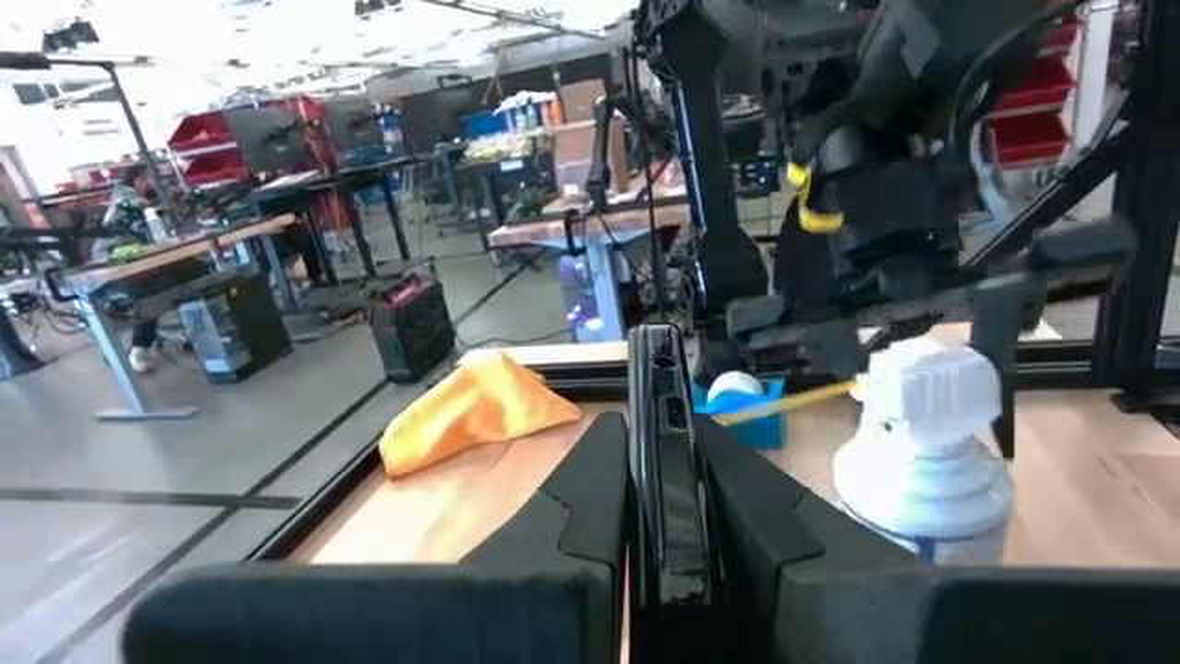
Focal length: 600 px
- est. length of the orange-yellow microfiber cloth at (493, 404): 7 inches.
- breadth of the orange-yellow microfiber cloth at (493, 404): 4 inches.
